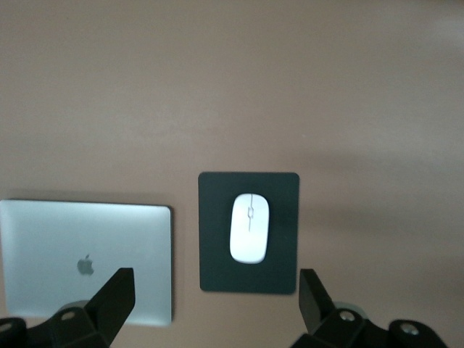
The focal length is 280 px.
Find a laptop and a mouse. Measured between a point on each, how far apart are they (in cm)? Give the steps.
Laptop: pixel (63, 248), depth ≈ 48.0 cm
Mouse: pixel (250, 210), depth ≈ 44.0 cm
Difference in the image plane ≈ 32.7 cm
Depth difference = 48.0 - 44.0 = 4.0 cm
Total distance = √(difference in the image plane² + depth difference²) = √(32.7² + 4.0²) = 32.9 cm
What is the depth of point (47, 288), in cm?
49.2
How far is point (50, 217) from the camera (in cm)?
47.5
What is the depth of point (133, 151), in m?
0.462
